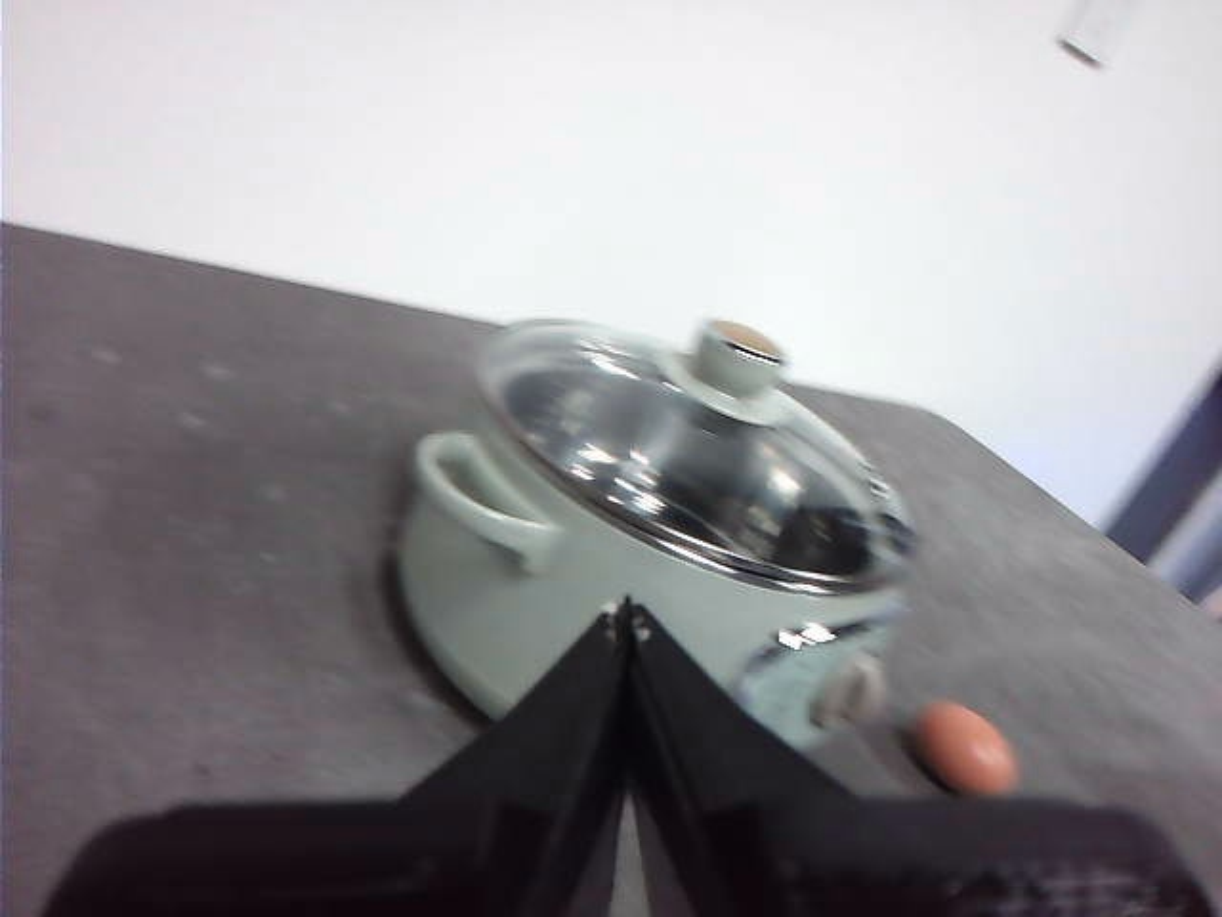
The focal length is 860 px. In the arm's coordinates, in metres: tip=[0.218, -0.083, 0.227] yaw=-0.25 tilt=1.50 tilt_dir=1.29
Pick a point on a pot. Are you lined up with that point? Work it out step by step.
Pot: at (556, 575)
Going straight down, the gripper lands: below the picture
Offset right in the picture ≈ 0.014 m
Offset up in the picture ≈ 0.186 m
Picture right, in the arm's axes = (cos(yaw), sin(yaw)) = (cos(-0.25), sin(-0.25)) = (0.969, -0.247)
Picture up, in the arm's axes = (-sin(yaw), cos(yaw)) = (0.247, 0.969)
Move = offset right × picture right + offset up × picture up = 0.014 × (0.969, -0.247) + 0.186 × (0.247, 0.969) = (0.060, 0.177) m
New position = tip + move = (0.218, -0.083) + (0.060, 0.177) = (0.278, 0.094) m
Length of the move = √(0.060² + 0.177²) = 0.187 m
Lined up (within 0.02 m)? 0.187 ≥ 0.02, so no
